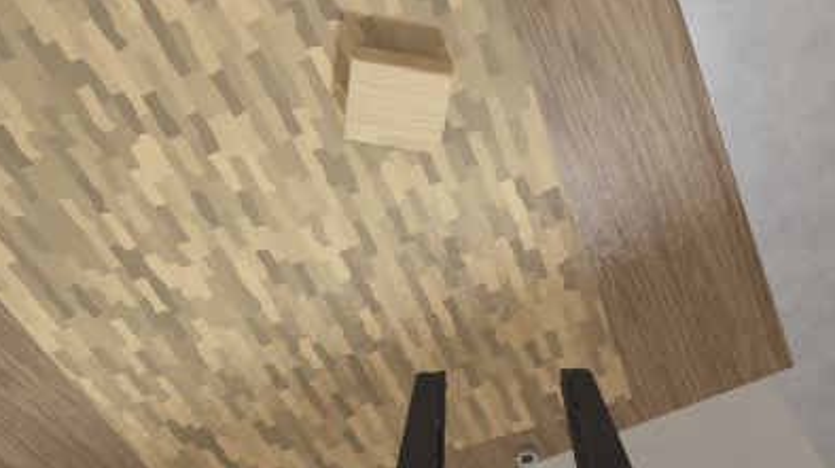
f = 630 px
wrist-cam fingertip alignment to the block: left by 45 millimetres, then up by 17 millimetres
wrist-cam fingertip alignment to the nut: right by 36 millimetres, then down by 275 millimetres
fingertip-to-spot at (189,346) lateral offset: left by 198 millimetres
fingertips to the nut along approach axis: 218 millimetres
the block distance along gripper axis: 190 millimetres
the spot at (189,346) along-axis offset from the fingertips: 215 millimetres
